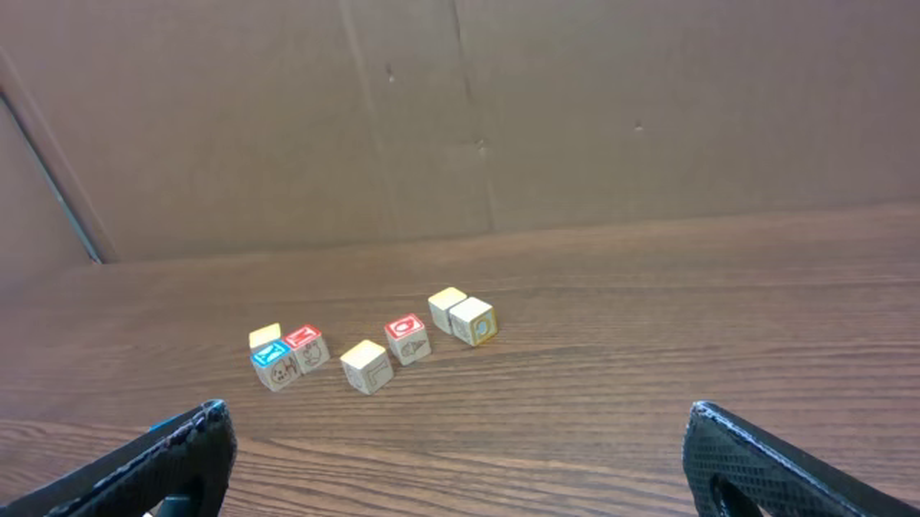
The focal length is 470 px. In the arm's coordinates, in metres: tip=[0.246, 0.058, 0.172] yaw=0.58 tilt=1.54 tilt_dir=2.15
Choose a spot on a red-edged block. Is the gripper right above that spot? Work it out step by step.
Red-edged block: at (305, 339)
Where the gripper would land: below the image
Gap right in the image ~ -0.178 m
Gap up in the image ~ 0.291 m
Image right, in the arm's axes = (cos(yaw), sin(yaw)) = (cos(0.58), sin(0.58)) = (0.836, 0.548)
Image up, in the arm's axes = (-sin(yaw), cos(yaw)) = (-0.548, 0.836)
Move = gap right * image right + gap up * image up = -0.178 * (0.836, 0.548) + 0.291 * (-0.548, 0.836) = (-0.308, 0.146) m
New position = tip + move = (0.246, 0.058) + (-0.308, 0.146) = (-0.062, 0.204) m
Length of the move = sqrt((-0.308)**2 + 0.146**2) = 0.341 m
Lined up (within 0.02 m)? 0.341 >= 0.02, so no
